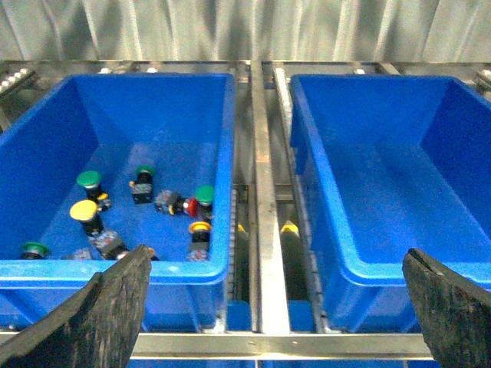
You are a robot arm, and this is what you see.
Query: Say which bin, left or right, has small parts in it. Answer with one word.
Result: Left
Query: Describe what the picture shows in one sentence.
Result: Two blue bins sit side by side on a metal frame, the left one holding several small dark parts with green, yellow, blue and red ends and the right one empty, with dark gripper fingers at the lower edges.
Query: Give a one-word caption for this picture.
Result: Bins
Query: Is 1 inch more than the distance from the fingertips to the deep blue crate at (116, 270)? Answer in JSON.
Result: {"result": false}
